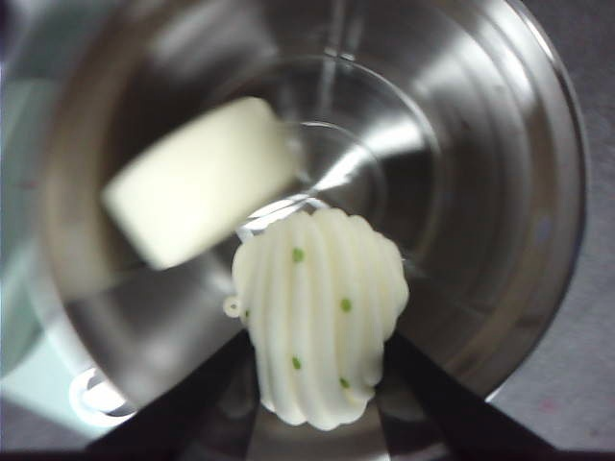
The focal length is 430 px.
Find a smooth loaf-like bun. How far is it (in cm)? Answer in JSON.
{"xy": [197, 183], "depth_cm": 13.7}
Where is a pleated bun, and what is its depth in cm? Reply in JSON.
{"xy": [322, 327], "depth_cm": 10.1}
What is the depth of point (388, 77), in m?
0.209
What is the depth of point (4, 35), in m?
0.130
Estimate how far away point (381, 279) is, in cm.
10.6
